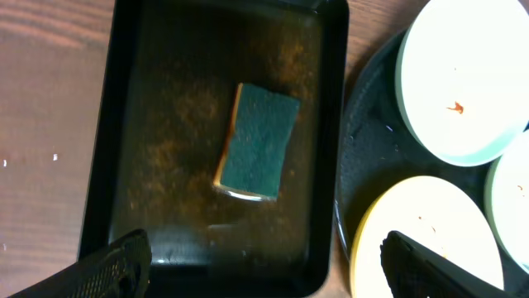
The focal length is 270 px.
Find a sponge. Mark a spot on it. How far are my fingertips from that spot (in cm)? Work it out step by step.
Where the fingertips would meet: pixel (264, 244), depth ≈ 9.5 cm
Sponge: pixel (265, 110), depth ≈ 22.3 cm
Ahead = object depth − fingertip depth = 22.3 − 9.5 = 12.8 cm
Right of the fingertips ≈ 0.0 cm
Down from the fingertips ≈ -6.6 cm
Total distance = √(ahead² + right² + down²) = √(12.8² + 0.0² + (-6.6)²) = 14.4 cm
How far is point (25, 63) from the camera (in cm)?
21.0
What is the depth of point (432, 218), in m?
0.282
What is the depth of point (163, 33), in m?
0.233
